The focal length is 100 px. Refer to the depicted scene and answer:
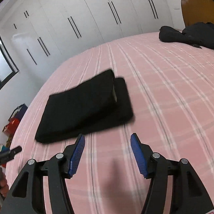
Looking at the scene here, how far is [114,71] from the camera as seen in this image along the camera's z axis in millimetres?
463

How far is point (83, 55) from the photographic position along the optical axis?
3.380 ft

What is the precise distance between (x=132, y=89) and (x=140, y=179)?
268 mm

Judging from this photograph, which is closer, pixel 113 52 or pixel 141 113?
pixel 141 113

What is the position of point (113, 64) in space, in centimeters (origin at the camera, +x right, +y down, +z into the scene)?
(3.4, -23.7, 52.7)

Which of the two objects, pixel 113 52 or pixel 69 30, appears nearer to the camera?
pixel 113 52

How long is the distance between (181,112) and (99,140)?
226 mm

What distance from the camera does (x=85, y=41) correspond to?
1.455 m

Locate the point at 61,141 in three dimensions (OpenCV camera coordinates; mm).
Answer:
(-144, 107, 282)

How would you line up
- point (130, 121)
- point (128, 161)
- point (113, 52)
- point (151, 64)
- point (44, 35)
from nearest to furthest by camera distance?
point (128, 161)
point (130, 121)
point (151, 64)
point (113, 52)
point (44, 35)

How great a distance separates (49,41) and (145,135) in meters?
2.029

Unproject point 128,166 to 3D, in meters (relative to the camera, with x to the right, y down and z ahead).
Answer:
(0.044, 0.120, 0.177)

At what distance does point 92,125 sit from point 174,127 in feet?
0.688

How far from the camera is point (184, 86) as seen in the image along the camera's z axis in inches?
10.12

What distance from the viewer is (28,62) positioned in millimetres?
1519

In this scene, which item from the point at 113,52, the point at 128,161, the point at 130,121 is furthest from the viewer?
the point at 113,52

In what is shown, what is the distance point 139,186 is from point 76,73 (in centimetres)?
67.5

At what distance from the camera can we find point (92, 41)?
146.5 cm

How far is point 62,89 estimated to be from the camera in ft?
1.803

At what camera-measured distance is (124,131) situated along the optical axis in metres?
0.237

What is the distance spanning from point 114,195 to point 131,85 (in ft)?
1.069

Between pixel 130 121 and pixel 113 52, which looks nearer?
pixel 130 121

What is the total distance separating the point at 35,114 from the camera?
48.5 centimetres
